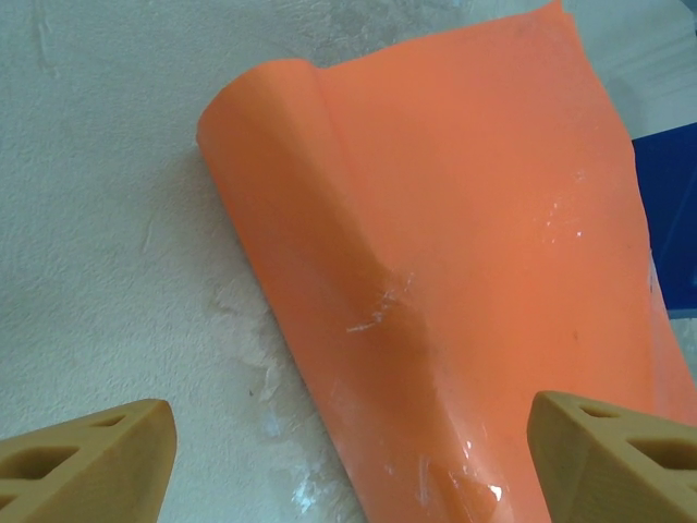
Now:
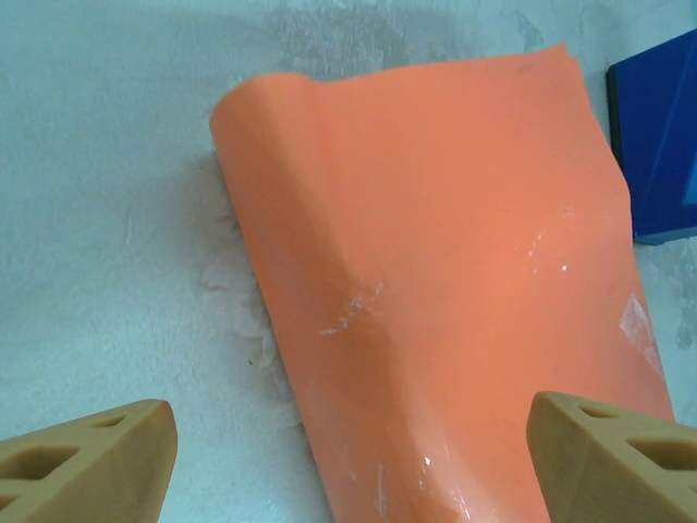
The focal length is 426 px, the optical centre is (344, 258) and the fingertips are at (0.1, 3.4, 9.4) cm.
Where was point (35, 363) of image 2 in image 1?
[28, 366]
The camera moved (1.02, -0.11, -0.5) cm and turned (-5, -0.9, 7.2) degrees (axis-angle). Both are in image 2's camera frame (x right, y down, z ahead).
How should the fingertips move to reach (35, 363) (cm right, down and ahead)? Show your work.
Match in image 1: (28, 366)
Lens distortion: small
Corrected for the turn = (28, 366) rotated by (5, 0.9, -7.2) degrees = (58, 363)
Parallax in x = 58 − 35 = 23 px
Pixels from centre = 58 − 344 = -286 px
Depth = (focal length × move right − pixels from centre × move ahead) ÷ parallax = (426 × 1.02 − (-286) × (-0.5)) ÷ 23 = (434.52 − 143) ÷ 23 = 291.52 ÷ 23 = 12.7 cm
Right of the camera = (x − centre x) × depth ÷ focal length = (35 − 344) × 12.7 ÷ 426 = -9.2 cm
Down from the camera = (y − centre y) × depth ÷ focal length = (363 − 258) × 12.7 ÷ 426 = 3.1 cm
From the fingertips = (right, down, depth) − fingertips = (-9.2, 3.1, 12.7) − (0.1, 3.4, 9.4) = (-9.3, -0.3, 3.3) cm
Is that point where the fingertips would close? no
